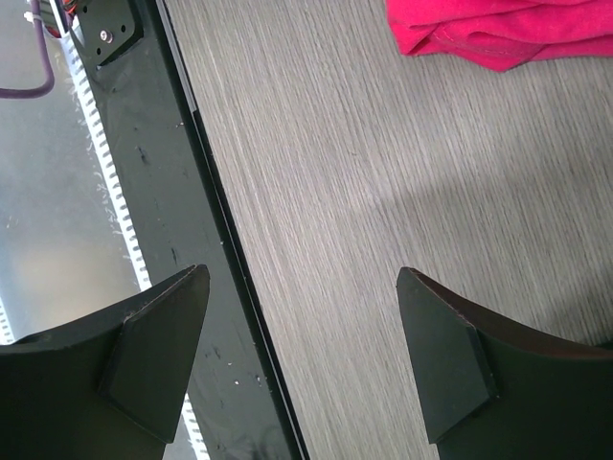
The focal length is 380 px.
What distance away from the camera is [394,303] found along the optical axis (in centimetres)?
25.6

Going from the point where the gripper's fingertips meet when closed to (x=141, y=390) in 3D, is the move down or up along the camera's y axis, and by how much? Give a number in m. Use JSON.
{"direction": "down", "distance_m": 0.022}

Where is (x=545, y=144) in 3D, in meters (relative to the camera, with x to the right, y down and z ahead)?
(0.126, -0.045, 0.197)

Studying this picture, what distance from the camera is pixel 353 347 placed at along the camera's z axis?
0.277 metres

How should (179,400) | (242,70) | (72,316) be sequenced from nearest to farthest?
(179,400)
(242,70)
(72,316)

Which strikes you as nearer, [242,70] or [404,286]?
[404,286]

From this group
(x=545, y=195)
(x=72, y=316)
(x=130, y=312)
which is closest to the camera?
(x=130, y=312)

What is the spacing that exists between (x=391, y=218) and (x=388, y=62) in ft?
0.318

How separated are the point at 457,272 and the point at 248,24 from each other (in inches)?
8.91

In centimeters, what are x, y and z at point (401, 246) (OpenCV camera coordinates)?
(6.1, 1.1, 24.6)

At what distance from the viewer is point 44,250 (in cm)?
46.9

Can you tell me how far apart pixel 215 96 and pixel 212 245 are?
12.4 cm

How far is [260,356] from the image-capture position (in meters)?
0.324

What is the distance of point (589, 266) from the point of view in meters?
0.197

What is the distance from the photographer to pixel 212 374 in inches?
13.97

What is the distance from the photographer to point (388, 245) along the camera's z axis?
0.250 meters

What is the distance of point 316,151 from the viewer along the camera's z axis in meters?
0.264

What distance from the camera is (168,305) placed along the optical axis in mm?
108

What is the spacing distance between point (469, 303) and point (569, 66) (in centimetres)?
15.7

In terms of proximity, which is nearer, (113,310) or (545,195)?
(113,310)

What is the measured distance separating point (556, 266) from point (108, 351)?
219mm

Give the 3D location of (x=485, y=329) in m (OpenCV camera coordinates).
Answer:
(0.040, 0.022, 0.084)

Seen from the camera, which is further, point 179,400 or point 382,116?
point 382,116

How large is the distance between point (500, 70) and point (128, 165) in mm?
321

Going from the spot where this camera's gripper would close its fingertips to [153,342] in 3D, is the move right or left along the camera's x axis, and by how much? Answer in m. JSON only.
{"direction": "left", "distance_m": 0.038}

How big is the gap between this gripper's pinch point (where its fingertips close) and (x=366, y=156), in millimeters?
124

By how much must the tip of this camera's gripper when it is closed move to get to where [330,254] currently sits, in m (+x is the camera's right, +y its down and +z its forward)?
(0.019, 0.000, 0.124)
